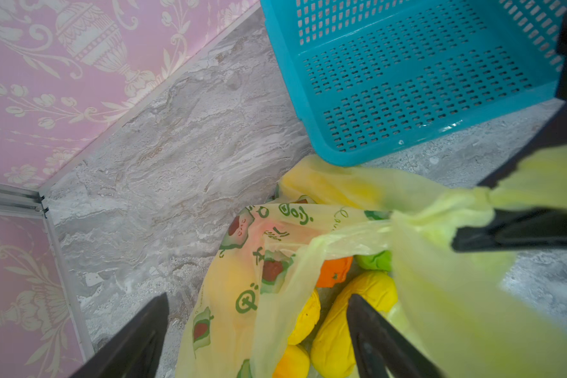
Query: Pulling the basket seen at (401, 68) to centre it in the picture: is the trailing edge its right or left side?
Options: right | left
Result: right
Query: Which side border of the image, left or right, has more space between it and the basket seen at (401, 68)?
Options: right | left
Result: left
